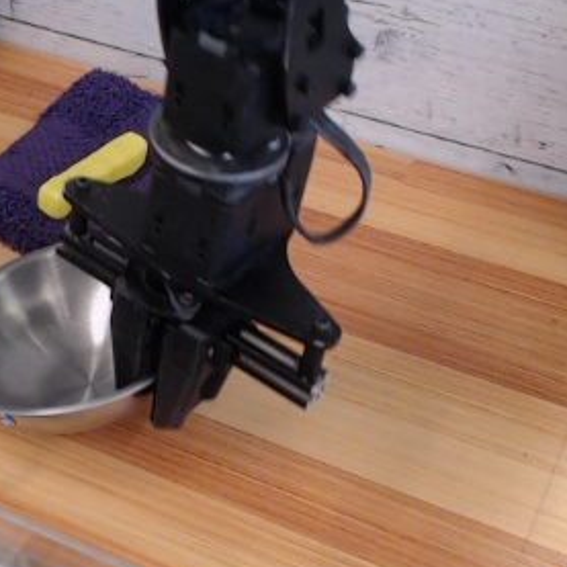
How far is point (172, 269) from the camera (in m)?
0.373
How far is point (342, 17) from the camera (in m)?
0.323
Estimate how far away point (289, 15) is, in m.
0.300
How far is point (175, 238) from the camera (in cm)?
36.6
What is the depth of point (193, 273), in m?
0.368
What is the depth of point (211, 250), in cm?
35.8
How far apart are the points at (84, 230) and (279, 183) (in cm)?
7.4
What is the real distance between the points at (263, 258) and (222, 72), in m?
0.076
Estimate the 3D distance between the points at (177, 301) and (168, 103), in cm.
7.3
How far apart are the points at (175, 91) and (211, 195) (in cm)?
3.1
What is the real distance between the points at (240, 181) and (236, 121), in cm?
1.8
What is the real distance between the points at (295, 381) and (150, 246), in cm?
5.9
